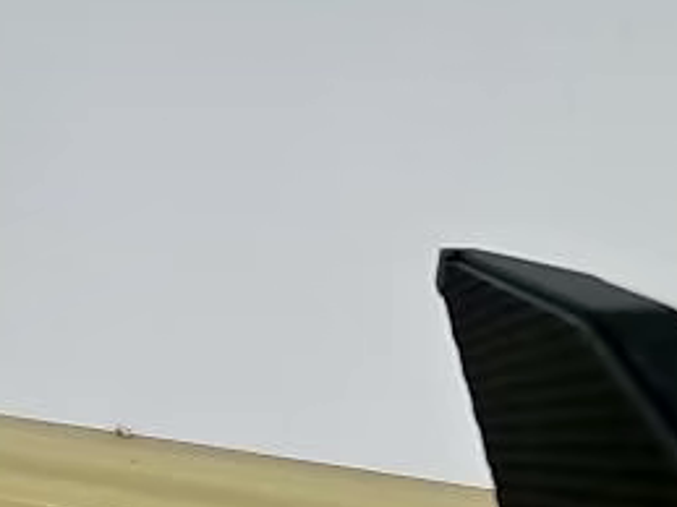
- From the camera, how far is the spot at pixel [623, 476]?
- 7.2 centimetres from the camera.
- Can you measure the spot at pixel [113, 317] to the spot at pixel [267, 476]?
- About 18.7 centimetres.
- Please tell me the depth of the spot at pixel [113, 317] as seen from the camera.
- I'd say 68.1 centimetres.
- Find the distance between the spot at pixel [544, 505] and the camera.
- Depth: 8.5 centimetres.
- Hey, which is nearer the camera, the spot at pixel [137, 500] or the spot at pixel [267, 476]?
- That's the spot at pixel [137, 500].
- Camera-to-spot at pixel [124, 440] range?
- It's 72.8 centimetres away.
